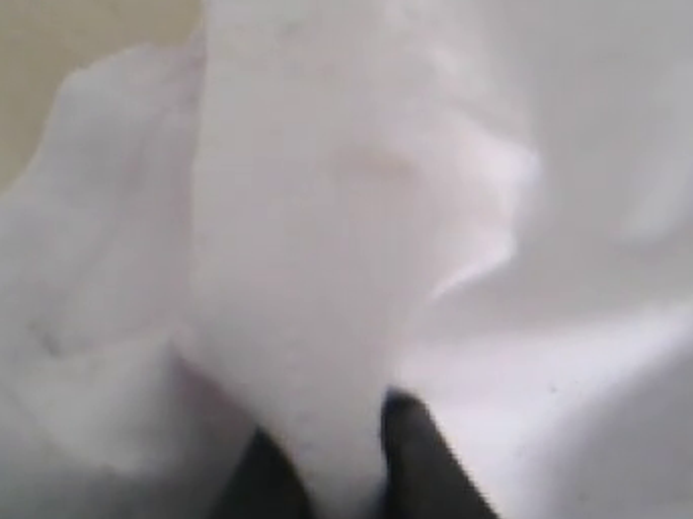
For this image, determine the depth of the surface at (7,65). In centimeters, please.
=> 25.1
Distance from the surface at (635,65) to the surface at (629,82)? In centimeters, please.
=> 0.4
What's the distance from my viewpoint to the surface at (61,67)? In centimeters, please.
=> 24.7
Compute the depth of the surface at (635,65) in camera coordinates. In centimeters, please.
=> 20.1
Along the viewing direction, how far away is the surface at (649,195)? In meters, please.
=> 0.196
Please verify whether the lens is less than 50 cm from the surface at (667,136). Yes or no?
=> Yes.
